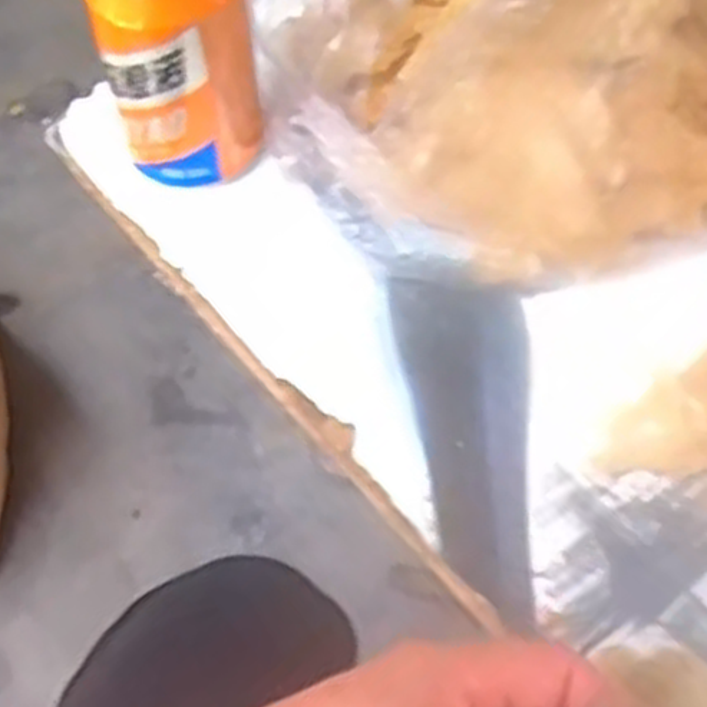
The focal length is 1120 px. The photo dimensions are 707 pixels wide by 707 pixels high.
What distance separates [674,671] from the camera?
383 millimetres

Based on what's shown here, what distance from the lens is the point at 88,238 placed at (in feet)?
3.883

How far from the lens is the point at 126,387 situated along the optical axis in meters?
1.077

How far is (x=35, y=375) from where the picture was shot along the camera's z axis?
110.4 cm

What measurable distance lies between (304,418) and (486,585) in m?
0.098

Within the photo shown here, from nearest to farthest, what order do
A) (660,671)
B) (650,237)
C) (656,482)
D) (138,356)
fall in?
1. (660,671)
2. (656,482)
3. (650,237)
4. (138,356)

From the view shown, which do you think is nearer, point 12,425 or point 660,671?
point 660,671

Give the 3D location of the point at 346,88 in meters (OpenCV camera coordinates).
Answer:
(-0.003, -0.120, 0.503)

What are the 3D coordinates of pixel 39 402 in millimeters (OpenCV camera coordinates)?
(-310, 48, 1087)

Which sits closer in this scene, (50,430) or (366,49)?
(366,49)

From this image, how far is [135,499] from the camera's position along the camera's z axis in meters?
1.009

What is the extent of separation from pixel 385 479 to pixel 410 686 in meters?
0.135

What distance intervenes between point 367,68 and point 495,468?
0.194 m

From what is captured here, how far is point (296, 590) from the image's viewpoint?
523mm

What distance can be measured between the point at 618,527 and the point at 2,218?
100.5cm

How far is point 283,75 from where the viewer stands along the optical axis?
50.3 centimetres

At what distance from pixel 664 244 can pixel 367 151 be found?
0.423ft

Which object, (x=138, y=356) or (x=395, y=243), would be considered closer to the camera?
(x=395, y=243)

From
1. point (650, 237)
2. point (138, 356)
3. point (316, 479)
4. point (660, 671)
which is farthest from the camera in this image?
point (138, 356)

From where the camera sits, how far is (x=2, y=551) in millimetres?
981

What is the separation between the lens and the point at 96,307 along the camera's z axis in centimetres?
114.1

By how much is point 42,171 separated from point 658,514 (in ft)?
3.369

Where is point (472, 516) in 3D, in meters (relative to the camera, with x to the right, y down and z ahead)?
(0.043, 0.060, 0.416)
